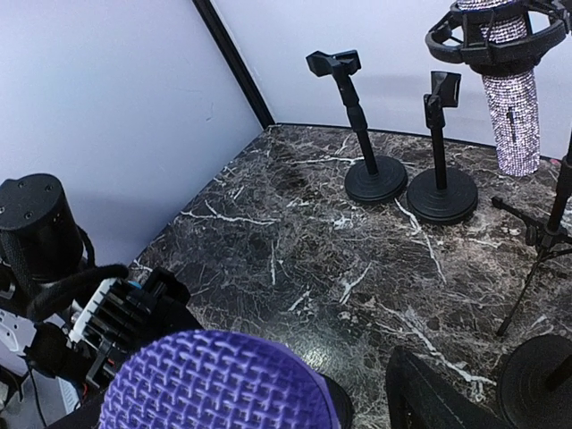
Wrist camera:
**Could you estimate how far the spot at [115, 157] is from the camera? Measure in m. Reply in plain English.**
The camera is separated from the spot at [115, 157] by 0.618 meters.

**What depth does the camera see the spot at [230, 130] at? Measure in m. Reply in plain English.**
The spot at [230, 130] sits 0.816 meters from the camera.

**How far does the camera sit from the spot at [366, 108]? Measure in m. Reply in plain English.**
The camera is separated from the spot at [366, 108] by 0.614 meters.

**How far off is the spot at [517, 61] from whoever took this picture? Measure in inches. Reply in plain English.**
The camera sees the spot at [517, 61] at a depth of 4.7 inches.

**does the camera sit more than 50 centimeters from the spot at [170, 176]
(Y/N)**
Y.

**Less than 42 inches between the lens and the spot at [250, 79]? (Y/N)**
Y.

